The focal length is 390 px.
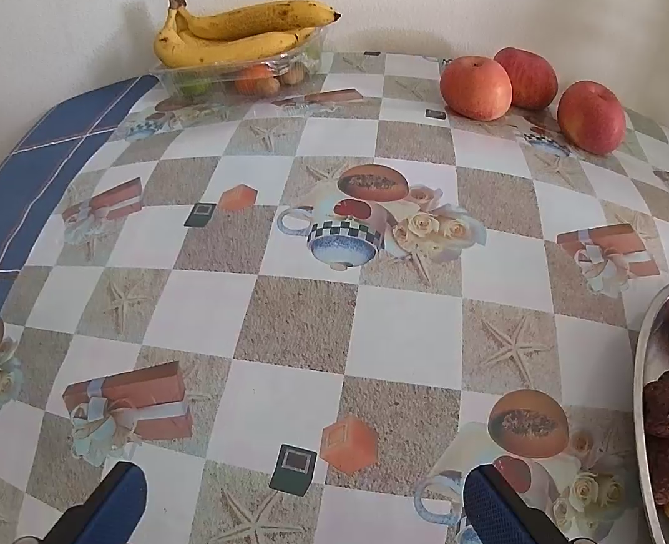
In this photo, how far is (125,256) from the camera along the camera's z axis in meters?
0.26

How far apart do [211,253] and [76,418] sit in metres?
0.14

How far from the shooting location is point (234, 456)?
17.3 centimetres

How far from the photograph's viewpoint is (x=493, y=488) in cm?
8.2

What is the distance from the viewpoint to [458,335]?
209mm

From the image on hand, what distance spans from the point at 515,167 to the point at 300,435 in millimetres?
261

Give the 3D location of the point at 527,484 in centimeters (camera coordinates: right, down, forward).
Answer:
(10.2, 10.2, 15.6)

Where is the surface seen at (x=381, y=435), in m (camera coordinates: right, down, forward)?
(0.025, 0.080, 0.178)

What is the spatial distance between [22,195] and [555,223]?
1.776 feet

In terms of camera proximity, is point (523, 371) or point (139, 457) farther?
point (523, 371)

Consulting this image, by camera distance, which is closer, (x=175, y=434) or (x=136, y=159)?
(x=175, y=434)

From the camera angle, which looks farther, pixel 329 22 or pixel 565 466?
pixel 329 22

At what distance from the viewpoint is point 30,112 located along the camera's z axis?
0.51 m

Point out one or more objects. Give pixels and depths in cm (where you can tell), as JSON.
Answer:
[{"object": "clear plastic tray", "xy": [232, 75]}, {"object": "desk", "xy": [295, 319], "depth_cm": 21.9}]

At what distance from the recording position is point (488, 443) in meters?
0.17

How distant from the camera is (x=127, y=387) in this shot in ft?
0.65

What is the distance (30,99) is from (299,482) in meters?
0.76

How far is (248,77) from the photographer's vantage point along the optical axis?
0.35 metres
